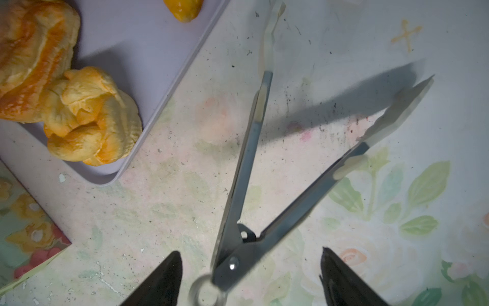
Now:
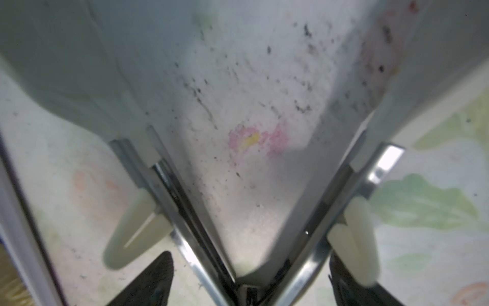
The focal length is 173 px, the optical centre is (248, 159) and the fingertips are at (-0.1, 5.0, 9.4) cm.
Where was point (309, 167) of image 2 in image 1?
[312, 153]
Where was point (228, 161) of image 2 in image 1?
[282, 132]
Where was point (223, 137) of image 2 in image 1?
[287, 122]
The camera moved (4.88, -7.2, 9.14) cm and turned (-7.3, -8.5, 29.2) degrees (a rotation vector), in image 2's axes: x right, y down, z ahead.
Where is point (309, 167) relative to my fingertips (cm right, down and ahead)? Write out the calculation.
Match in image 1: (312, 153)
Lens distortion: small
Without the rotation = (312, 153) rotated by (7.3, 8.5, -29.2) degrees = (326, 90)
Parallax in y = 90 - 167 = -77 px
Pixels from centre = 90 - 159 = -69 px
Depth = (focal length * move down - pixels from centre * move ahead) / parallax = (173 * (-7.2) - (-69) * 9.14) / (-77) = (-1245.6 - (-630.66)) / (-77) = -614.94 / (-77) = 8.0 cm
Right of the camera = (x - centre x) * depth / focal length = (309 - 248) * 8.0 / 173 = 2.8 cm
Down from the camera = (y - centre y) * depth / focal length = (167 - 159) * 8.0 / 173 = 0.4 cm
From the fingertips = (right, down, depth) - fingertips = (2.8, 0.4, 8.0) - (-0.1, 5.0, 9.4) = (2.9, -4.6, -1.4) cm
Would closing now pinch that exact spot? no
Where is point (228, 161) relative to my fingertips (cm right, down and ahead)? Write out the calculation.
Match in image 1: (282, 132)
Lens distortion: small
Without the rotation = (282, 132) rotated by (7.3, 8.5, -29.2) degrees = (285, 87)
Parallax in y = 87 - 161 = -74 px
Pixels from centre = 87 - 159 = -72 px
Depth = (focal length * move down - pixels from centre * move ahead) / parallax = (173 * (-7.2) - (-72) * 9.14) / (-74) = (-1245.6 - (-658.08)) / (-74) = -587.52 / (-74) = 7.9 cm
Right of the camera = (x - centre x) * depth / focal length = (228 - 248) * 7.9 / 173 = -0.9 cm
Down from the camera = (y - centre y) * depth / focal length = (161 - 159) * 7.9 / 173 = 0.1 cm
From the fingertips = (right, down, depth) - fingertips = (-0.9, 0.1, 7.9) - (-0.1, 5.0, 9.4) = (-0.8, -4.9, -1.5) cm
Would closing now pinch that exact spot? no
